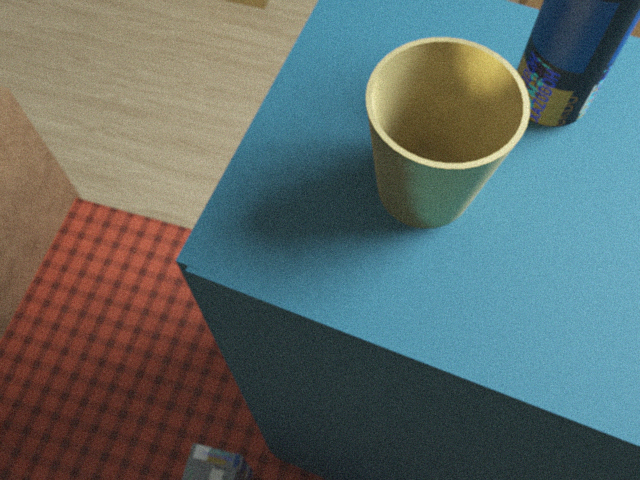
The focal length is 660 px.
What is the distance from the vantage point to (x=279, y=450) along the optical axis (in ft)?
3.299

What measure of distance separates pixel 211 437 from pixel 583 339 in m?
0.864

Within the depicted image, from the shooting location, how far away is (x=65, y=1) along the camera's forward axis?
279.5 cm

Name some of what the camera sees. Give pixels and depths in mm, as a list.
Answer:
- cup [441,124]: 414 mm

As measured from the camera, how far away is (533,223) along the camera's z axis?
415mm

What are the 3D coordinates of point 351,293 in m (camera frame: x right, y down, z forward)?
(0.019, 0.032, 0.395)

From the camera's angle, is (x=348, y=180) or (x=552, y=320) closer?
(x=552, y=320)

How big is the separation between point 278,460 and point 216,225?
2.597 feet

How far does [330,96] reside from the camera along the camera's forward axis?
45.9cm

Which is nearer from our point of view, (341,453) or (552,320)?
(552,320)

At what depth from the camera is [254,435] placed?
1129 millimetres

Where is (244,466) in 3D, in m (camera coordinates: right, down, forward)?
(-0.112, 0.336, 0.987)

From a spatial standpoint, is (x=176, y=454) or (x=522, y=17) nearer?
(x=522, y=17)

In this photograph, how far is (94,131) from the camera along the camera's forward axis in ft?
8.218

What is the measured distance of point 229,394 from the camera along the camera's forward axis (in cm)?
116.0

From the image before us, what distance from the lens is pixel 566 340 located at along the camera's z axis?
38.2 centimetres

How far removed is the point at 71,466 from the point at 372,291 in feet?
2.987

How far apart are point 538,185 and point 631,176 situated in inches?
2.41
